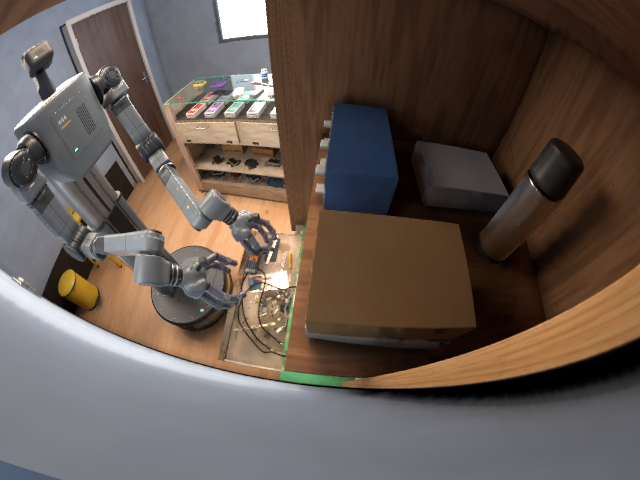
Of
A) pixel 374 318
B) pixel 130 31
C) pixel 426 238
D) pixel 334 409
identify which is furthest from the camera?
pixel 130 31

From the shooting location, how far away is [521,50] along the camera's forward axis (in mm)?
327

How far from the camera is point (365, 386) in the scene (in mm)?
325

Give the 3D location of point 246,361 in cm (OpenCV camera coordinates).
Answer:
(-24.5, 40.5, 75.9)

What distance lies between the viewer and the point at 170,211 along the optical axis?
2.194m

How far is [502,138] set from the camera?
540 millimetres

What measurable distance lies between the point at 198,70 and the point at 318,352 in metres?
3.403

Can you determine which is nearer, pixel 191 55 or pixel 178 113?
pixel 178 113

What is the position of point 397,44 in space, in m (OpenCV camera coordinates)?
(0.162, -0.409, 0.406)

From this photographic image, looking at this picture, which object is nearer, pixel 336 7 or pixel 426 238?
pixel 426 238

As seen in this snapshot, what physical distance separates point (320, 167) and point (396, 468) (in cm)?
45.7

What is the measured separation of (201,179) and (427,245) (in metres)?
2.344

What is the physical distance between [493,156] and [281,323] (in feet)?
2.829

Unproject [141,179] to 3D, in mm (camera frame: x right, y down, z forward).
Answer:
(-2060, -698, 2384)

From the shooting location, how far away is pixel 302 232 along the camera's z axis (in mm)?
999

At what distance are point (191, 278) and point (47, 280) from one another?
2121mm

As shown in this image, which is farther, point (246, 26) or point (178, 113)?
point (246, 26)

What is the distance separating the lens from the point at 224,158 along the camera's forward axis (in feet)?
6.828

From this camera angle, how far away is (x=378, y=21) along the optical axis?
369 millimetres

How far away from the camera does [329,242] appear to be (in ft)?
1.009

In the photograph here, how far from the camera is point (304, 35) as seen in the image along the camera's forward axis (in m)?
0.413

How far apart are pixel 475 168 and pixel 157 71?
3.584m

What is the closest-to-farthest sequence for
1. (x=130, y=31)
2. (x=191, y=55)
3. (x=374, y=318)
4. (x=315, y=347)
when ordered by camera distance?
(x=374, y=318)
(x=315, y=347)
(x=130, y=31)
(x=191, y=55)
